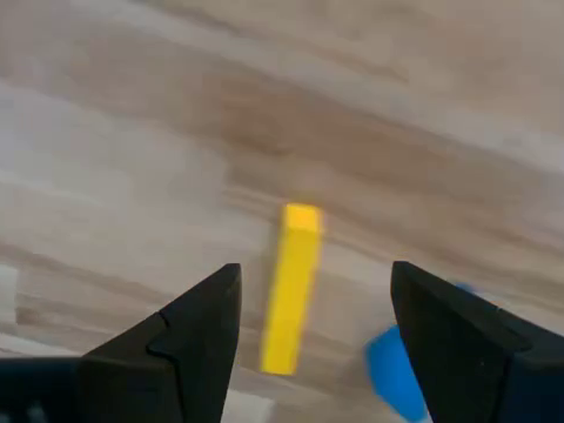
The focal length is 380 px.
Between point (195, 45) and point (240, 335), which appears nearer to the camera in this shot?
point (195, 45)

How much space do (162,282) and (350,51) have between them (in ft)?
0.447

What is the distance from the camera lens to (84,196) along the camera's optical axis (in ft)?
0.567

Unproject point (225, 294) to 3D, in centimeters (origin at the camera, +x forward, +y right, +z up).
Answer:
(8.5, -1.3, -1.9)

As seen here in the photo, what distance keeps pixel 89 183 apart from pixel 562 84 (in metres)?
0.204

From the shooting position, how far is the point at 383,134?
160mm

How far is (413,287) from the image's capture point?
0.292 ft

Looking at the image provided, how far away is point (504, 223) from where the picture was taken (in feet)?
0.566

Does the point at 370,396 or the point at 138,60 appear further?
the point at 370,396

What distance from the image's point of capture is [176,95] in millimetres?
156

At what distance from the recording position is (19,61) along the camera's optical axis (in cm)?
15.3

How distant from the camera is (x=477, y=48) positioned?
0.147 meters

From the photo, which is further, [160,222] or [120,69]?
[160,222]

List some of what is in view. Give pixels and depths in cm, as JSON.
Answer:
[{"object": "blue block", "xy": [395, 370], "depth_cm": 19.2}, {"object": "yellow bar", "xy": [293, 288], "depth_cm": 16.2}]

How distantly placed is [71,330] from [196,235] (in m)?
0.091

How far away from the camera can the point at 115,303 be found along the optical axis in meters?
0.193

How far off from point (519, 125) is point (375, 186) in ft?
0.210

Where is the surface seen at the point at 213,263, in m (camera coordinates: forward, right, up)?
(0.184, -0.033, -0.025)
